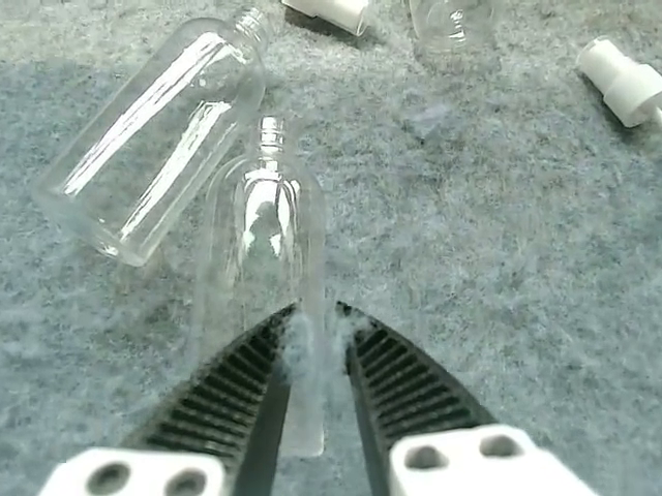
Input: Depth of the spot at (123, 236) from the viewer?
Output: 15.3 cm
Input: Which is the closer of the two, the spot at (501, 195) or the spot at (250, 437)?
Output: The spot at (250, 437)
Input: The spot at (123, 43) and the spot at (628, 382): which of them is farther from the lens?
Output: The spot at (123, 43)
Input: Determine whether the spot at (205, 385) or the spot at (618, 349) is closer to the camera.
Output: The spot at (205, 385)
